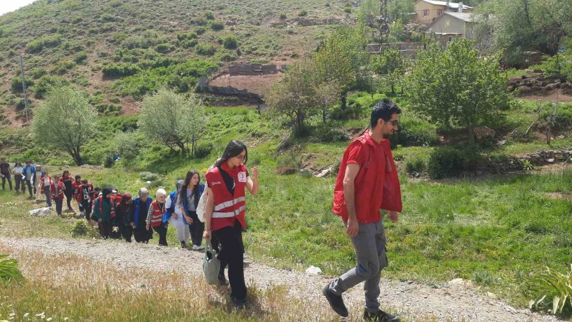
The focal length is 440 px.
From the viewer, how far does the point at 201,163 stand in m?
29.5

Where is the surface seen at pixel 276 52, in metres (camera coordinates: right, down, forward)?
(-1.34, -15.75, 64.44)

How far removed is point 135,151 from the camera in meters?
36.5

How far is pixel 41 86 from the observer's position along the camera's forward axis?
55906 mm

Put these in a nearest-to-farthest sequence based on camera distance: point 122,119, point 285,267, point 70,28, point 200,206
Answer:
point 200,206
point 285,267
point 122,119
point 70,28

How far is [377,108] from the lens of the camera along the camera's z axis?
4.78m

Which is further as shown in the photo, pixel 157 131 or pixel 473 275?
pixel 157 131

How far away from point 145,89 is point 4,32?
4531 cm

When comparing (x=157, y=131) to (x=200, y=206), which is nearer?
(x=200, y=206)

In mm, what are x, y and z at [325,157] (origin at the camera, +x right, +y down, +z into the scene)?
(1943, -158, 22094)

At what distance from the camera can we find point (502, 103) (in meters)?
18.7

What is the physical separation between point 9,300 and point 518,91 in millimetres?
25284

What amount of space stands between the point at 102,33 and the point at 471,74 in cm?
7033

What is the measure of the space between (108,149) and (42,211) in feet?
71.6

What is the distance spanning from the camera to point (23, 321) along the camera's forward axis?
4645 millimetres

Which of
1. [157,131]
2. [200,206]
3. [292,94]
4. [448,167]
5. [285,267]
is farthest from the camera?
[157,131]

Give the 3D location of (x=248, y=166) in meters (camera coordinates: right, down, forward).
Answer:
(-2.10, 0.32, 25.11)

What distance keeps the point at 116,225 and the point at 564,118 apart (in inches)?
749

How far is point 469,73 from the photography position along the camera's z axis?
1825cm

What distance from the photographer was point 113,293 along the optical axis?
5527 millimetres

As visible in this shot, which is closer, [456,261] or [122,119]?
[456,261]

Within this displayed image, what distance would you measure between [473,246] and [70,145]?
33721 millimetres

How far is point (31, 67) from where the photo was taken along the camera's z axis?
64.2 metres
